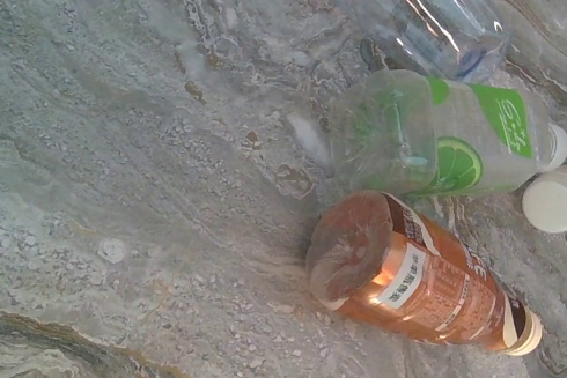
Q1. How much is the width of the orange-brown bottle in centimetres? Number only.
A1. 5.1

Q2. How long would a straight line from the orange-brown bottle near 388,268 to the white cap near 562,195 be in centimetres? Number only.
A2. 17.3

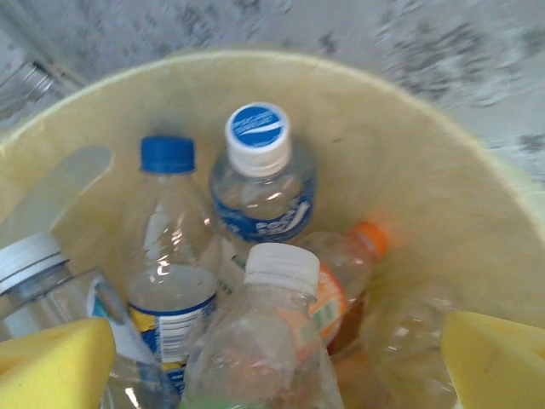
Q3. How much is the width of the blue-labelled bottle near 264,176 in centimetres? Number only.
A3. 6.1

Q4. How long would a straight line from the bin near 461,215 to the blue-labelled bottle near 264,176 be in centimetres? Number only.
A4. 9.5

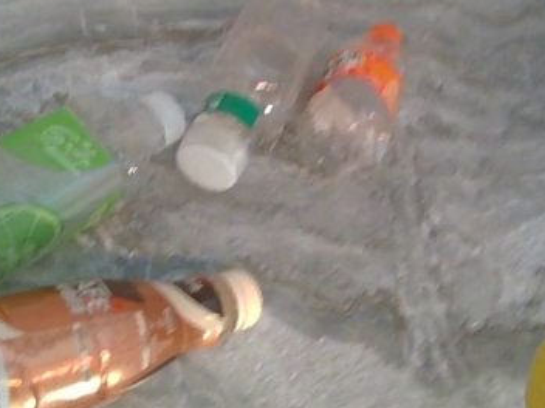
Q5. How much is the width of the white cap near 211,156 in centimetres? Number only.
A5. 3.9

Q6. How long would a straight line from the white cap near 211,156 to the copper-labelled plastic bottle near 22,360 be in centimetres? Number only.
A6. 15.3

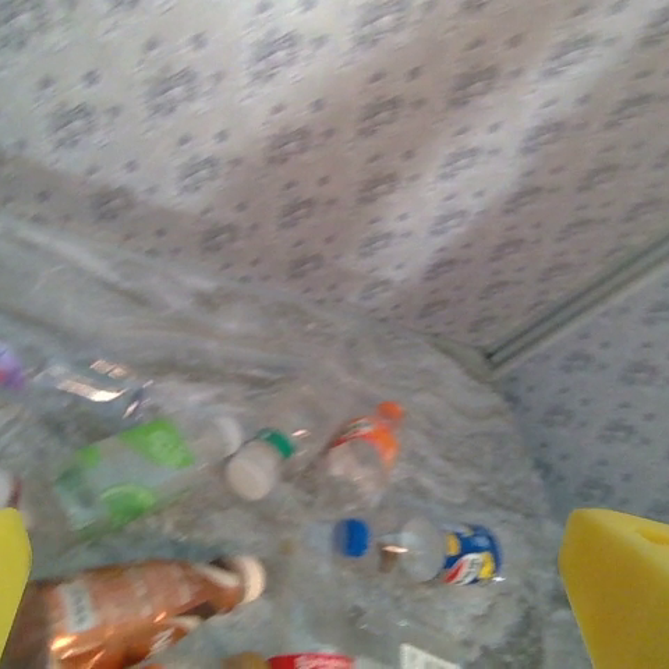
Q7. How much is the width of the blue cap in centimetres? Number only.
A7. 3.0

